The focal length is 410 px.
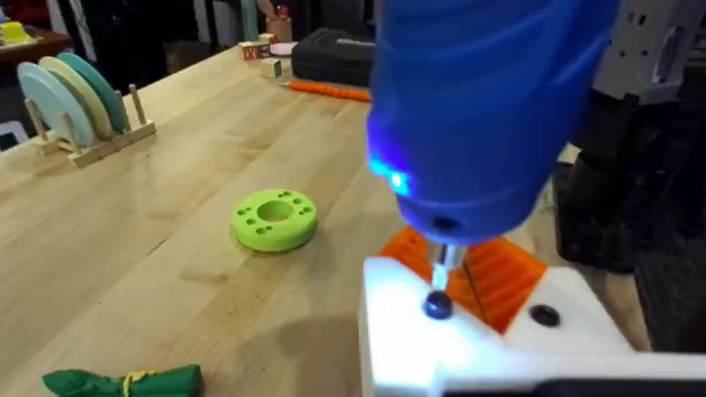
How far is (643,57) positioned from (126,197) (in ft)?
1.730

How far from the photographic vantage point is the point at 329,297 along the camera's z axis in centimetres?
36.8

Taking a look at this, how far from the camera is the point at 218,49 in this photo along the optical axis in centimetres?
240.0

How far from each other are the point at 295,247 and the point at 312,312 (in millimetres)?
85

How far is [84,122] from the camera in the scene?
505mm

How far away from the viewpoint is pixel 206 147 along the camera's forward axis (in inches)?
22.92

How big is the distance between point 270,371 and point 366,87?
603mm

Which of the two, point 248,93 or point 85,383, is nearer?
point 85,383

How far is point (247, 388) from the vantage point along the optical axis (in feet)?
0.970

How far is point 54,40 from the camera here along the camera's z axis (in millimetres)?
1337

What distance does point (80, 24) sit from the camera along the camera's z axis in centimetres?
245.9

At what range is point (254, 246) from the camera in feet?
1.334

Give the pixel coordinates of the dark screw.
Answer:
[437, 303]

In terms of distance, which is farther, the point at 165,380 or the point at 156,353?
the point at 156,353

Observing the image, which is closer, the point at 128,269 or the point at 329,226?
the point at 128,269

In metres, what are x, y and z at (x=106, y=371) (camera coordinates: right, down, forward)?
(-0.182, 0.128, 0.301)

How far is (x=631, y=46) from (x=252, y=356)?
1.285ft

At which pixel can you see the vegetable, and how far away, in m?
(121, 386), 0.273 m

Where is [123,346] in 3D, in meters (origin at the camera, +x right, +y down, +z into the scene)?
(-0.179, 0.115, 0.319)
